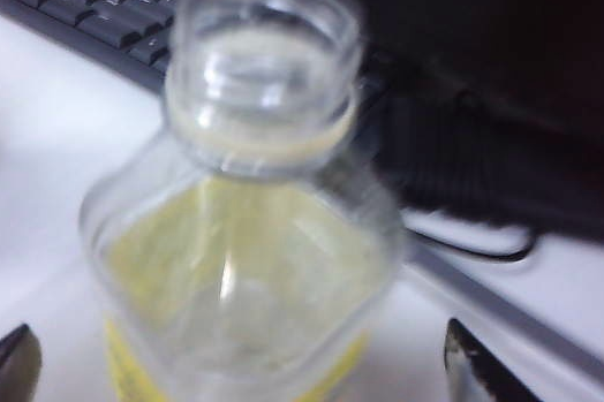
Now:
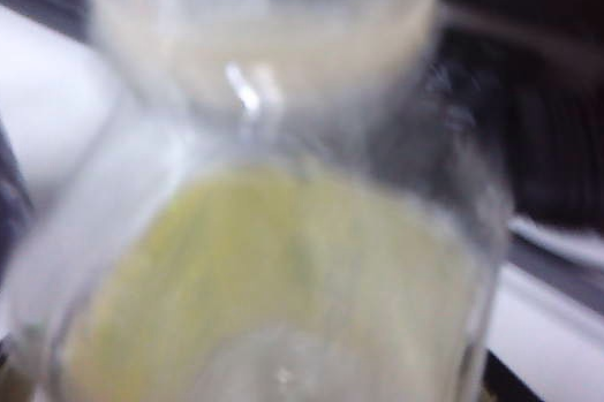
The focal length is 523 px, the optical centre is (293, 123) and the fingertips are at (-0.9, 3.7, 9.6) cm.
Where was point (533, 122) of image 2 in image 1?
[401, 122]
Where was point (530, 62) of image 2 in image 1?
[409, 69]
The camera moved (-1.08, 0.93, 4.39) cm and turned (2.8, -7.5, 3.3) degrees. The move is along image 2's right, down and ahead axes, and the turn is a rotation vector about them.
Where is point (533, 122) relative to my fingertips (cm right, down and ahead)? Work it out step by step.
Match in image 1: (401, 122)
Lens distortion: small
Corrected for the turn = (401, 122) rotated by (-2.8, 7.5, -3.3) degrees = (475, 140)
Disparity in x = 475 - 533 = -58 px
Pixels from centre = 475 - 293 = 182 px
Depth = (focal length · move right - pixels from centre · move ahead) / disparity = (523 · (-1.08) - 182 · 4.39) / (-58) = (-564.84 - 798.98) / (-58) = -1363.82 / (-58) = 23.5 cm
Right of the camera = (x - centre x) · depth / focal length = (533 - 293) · 23.5 / 523 = 10.8 cm
Down from the camera = (y - centre y) · depth / focal length = (122 - 123) · 23.5 / 523 = 0.0 cm
Offset = (right, down, depth) - fingertips = (10.8, 0.0, 23.5) - (-0.9, 3.7, 9.6) = (11.7, -3.7, 13.9) cm
Is that point where the fingertips would close? no
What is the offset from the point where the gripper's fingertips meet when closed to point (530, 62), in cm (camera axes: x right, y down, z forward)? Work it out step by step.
Match in image 1: (409, 69)
Lens distortion: small
Corrected for the turn = (409, 69) rotated by (-2.8, 7.5, -3.3) degrees = (480, 84)
Disparity in x = 480 - 530 = -50 px
Pixels from centre = 480 - 293 = 187 px
Depth = (focal length · move right - pixels from centre · move ahead) / disparity = (523 · (-1.08) - 187 · 4.39) / (-50) = (-564.84 - 820.93) / (-50) = -1385.77 / (-50) = 27.7 cm
Right of the camera = (x - centre x) · depth / focal length = (530 - 293) · 27.7 / 523 = 12.6 cm
Down from the camera = (y - centre y) · depth / focal length = (62 - 123) · 27.7 / 523 = -3.2 cm
Offset = (right, down, depth) - fingertips = (12.6, -3.2, 27.7) - (-0.9, 3.7, 9.6) = (13.5, -6.9, 18.1) cm
Is that point where the fingertips would close? no
